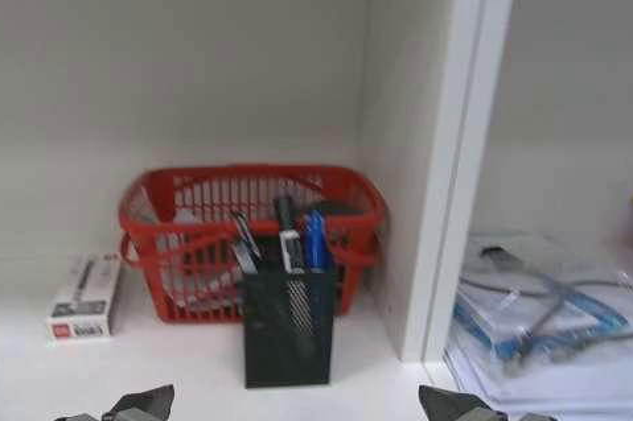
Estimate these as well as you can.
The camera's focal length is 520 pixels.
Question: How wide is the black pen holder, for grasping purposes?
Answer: Just about 70 mm.

